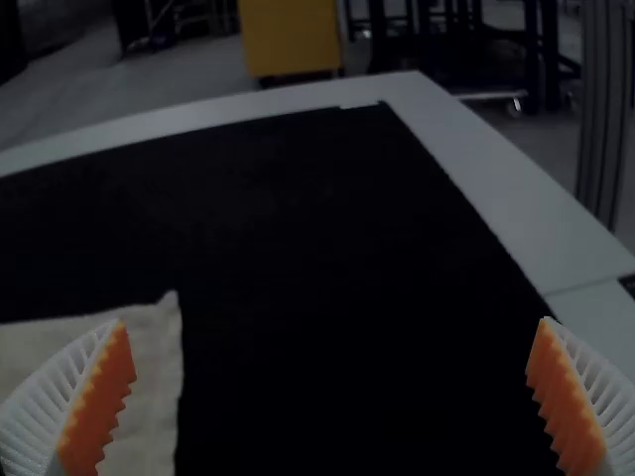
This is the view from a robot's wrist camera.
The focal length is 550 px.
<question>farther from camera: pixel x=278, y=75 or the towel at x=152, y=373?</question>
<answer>pixel x=278, y=75</answer>
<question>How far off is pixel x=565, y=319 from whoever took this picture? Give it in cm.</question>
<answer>39.0 cm</answer>
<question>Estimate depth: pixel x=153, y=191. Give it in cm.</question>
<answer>67.1 cm</answer>
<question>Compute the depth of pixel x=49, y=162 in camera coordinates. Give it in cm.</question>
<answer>90.8 cm</answer>
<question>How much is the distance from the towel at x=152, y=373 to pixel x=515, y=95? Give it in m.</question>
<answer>3.300 m</answer>
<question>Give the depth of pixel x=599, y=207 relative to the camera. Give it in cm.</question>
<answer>97.6 cm</answer>
